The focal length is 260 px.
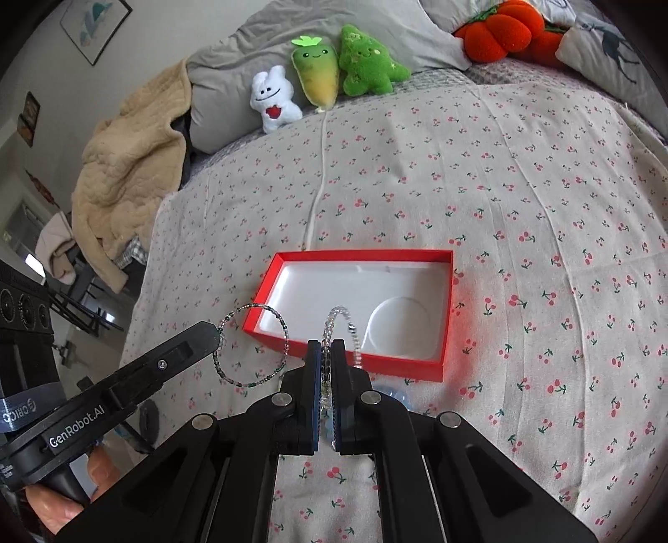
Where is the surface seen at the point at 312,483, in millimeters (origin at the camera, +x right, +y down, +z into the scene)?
(-18, 185, 169)

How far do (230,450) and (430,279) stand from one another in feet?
0.61

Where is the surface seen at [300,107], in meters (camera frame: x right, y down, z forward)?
(-0.086, -0.444, 0.589)

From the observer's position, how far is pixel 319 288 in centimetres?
25.0

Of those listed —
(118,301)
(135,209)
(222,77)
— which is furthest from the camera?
(118,301)

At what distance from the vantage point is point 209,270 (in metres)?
0.41

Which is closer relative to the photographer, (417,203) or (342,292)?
(342,292)

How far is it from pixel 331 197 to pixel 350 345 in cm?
22.6

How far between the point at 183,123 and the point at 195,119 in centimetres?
8.9

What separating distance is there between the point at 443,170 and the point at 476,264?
0.15 m

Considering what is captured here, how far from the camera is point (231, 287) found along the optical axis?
0.35 meters

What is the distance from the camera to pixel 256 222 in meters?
0.41

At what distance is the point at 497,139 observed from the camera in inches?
11.43

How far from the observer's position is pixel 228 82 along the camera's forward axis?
59.0 cm

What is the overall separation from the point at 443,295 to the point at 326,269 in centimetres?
11.7

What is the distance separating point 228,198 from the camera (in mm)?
496

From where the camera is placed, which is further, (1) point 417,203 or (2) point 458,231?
(1) point 417,203

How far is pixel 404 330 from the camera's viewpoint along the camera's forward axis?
19.4cm

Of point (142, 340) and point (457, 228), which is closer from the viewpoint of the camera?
point (457, 228)

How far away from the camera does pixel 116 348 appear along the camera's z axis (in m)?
1.42

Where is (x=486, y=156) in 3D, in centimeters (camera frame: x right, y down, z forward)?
(21.6, -16.5, 29.2)

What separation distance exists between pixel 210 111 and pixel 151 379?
868mm

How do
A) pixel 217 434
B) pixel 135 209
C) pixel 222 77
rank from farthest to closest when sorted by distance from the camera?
pixel 135 209, pixel 222 77, pixel 217 434
